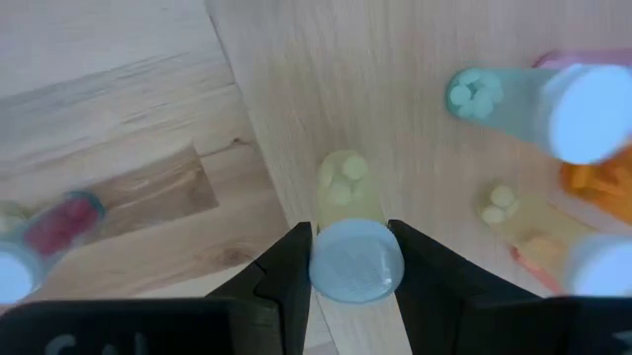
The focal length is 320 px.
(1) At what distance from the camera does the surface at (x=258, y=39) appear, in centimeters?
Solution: 12.6 cm
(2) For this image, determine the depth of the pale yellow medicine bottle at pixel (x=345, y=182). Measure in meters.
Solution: 0.120 m
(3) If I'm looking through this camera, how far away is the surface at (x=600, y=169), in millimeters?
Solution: 154 mm
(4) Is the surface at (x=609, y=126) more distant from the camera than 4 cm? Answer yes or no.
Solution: Yes
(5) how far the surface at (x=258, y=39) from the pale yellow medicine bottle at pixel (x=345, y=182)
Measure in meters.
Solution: 0.066 m
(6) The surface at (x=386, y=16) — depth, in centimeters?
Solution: 13.1 cm
